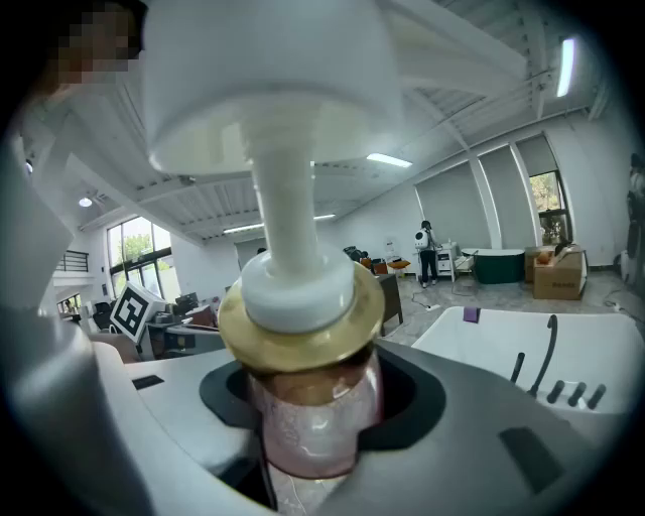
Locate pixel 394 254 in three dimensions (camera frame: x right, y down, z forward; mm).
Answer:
(2364, -181, 4799)

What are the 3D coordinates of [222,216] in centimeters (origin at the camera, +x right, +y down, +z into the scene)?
(-268.7, -116.4, 354.0)

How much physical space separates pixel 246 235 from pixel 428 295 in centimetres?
598.3

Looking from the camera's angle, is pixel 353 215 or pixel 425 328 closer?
pixel 425 328

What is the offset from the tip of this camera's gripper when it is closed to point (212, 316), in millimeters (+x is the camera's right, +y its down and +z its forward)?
(-2721, 1347, 3024)

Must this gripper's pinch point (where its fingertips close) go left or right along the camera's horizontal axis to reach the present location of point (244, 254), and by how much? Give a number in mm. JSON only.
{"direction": "left", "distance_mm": 2966}

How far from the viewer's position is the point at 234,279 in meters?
5.065

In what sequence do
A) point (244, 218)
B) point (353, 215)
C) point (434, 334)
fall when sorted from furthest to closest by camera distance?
point (353, 215) > point (244, 218) > point (434, 334)

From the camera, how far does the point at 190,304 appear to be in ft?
11.296

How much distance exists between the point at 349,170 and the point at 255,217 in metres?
2.790

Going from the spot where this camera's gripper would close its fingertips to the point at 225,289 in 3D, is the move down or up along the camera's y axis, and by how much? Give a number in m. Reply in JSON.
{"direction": "down", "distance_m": 1.017}

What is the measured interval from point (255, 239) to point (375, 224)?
4.569m

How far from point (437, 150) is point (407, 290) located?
3467 millimetres

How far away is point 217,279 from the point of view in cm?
477.0

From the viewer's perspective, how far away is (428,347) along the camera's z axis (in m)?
0.789

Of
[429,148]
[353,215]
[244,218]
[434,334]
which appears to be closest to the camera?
[434,334]

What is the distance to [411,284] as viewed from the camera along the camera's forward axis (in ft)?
12.132

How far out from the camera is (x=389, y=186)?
4.382 m

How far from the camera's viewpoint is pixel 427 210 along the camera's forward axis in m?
3.696

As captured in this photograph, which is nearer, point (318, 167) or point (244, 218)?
point (318, 167)

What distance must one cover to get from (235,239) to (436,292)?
6351mm

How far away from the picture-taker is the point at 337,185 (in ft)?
12.772

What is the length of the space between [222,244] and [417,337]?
6.141 m

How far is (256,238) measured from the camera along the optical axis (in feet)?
18.324

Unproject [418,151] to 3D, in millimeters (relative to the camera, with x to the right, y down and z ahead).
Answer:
(2144, -2439, 2675)

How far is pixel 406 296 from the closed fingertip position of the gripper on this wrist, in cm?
349.9
